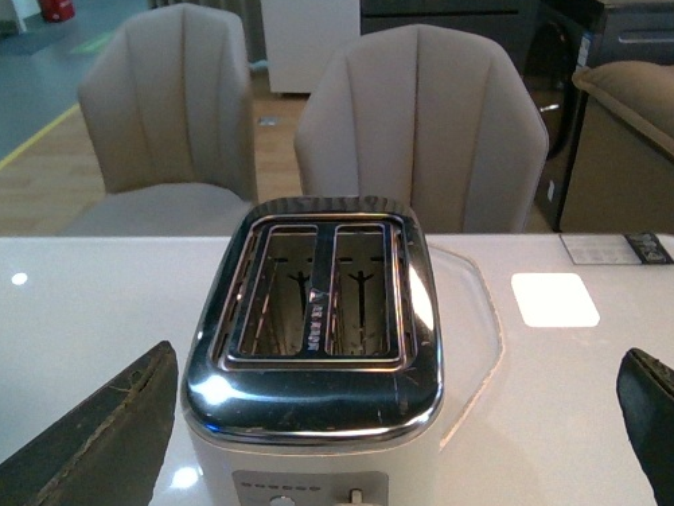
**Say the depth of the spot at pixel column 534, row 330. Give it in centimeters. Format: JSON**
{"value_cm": 59.6}

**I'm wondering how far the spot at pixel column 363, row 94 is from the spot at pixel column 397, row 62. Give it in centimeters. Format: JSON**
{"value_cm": 8.9}

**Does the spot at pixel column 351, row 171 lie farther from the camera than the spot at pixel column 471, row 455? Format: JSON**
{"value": true}

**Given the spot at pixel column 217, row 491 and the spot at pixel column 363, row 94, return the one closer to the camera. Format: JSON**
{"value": "spot at pixel column 217, row 491"}

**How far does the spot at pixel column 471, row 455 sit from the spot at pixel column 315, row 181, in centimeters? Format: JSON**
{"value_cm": 66.8}

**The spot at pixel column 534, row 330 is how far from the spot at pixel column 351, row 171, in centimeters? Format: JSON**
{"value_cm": 59.5}

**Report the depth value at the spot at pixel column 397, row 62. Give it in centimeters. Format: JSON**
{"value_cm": 103.0}

